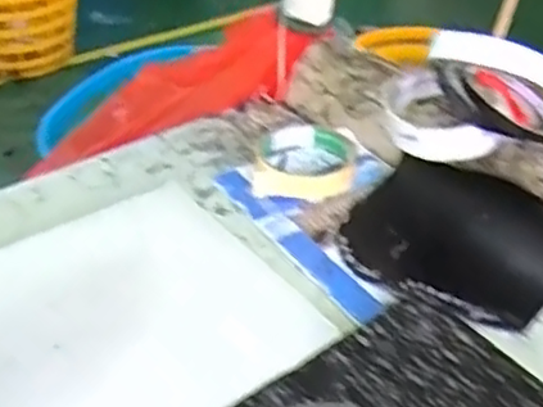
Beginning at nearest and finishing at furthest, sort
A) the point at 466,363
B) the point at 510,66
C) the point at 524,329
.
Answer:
1. the point at 466,363
2. the point at 524,329
3. the point at 510,66

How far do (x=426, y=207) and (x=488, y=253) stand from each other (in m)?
0.06

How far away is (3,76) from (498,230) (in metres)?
1.98

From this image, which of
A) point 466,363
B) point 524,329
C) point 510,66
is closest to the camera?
point 466,363

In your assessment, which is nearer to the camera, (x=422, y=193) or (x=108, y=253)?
(x=108, y=253)

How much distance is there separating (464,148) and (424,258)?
0.09 m

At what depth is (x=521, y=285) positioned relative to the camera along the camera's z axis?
1.836ft

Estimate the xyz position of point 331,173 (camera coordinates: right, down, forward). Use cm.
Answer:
(5.0, -2.5, 64.9)

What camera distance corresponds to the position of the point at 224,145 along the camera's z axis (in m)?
0.72

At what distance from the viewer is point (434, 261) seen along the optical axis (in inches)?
22.69

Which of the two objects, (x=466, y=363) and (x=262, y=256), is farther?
(x=262, y=256)

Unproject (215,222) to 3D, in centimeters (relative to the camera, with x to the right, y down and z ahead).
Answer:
(-4.3, 1.4, 59.9)

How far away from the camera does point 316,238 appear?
60.1cm

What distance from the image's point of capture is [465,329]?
1.644ft

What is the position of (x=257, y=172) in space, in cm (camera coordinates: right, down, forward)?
(-1.2, -2.6, 65.4)

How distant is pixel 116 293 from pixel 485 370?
24.2 cm

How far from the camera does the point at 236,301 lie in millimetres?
547

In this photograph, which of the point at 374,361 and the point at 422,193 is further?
the point at 422,193

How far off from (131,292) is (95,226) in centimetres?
6.3

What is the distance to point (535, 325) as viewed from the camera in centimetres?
53.6

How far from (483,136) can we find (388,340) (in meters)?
0.17

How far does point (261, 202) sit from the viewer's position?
63.6 centimetres

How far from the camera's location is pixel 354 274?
22.31 inches
